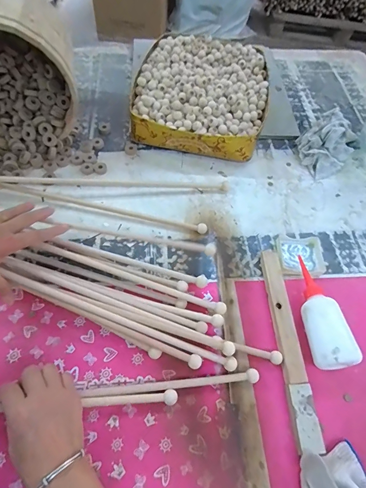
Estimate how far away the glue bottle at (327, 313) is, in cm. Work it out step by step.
Opposite edges: (298, 255), (351, 366)
True span ≈ 19.2 cm
Span in pixels = √((351 − 298)² + (366 − 255)²) = 123 px
Focal length ≈ 300 px
Depth = focal length × true span / span in pixels = 300 × 19.2 / 123 = 46.8 cm
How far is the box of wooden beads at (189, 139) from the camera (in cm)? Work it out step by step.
Opposite edges: (134, 81), (261, 129)
True span ≈ 32.3 cm
Span in pixels = √((261 − 134)² + (129 − 81)²) = 136 px
Depth = focal length × true span / span in pixels = 300 × 32.3 / 136 = 71.2 cm
